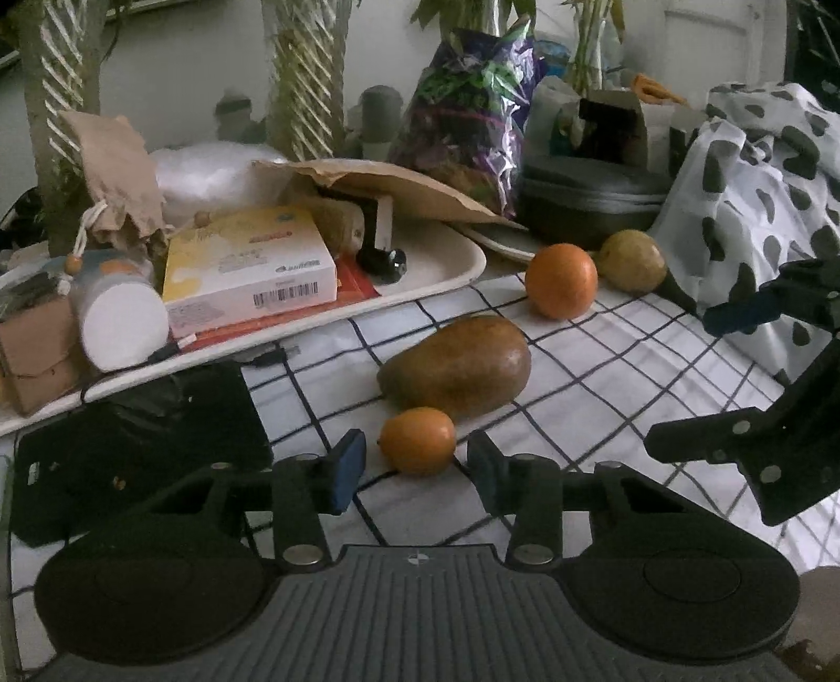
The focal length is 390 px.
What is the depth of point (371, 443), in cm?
16.9
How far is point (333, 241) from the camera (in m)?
0.288
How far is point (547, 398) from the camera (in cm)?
19.9
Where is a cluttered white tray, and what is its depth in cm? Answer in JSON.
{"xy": [444, 261], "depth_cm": 29.5}
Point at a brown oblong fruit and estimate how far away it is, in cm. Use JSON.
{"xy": [471, 368], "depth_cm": 17.1}
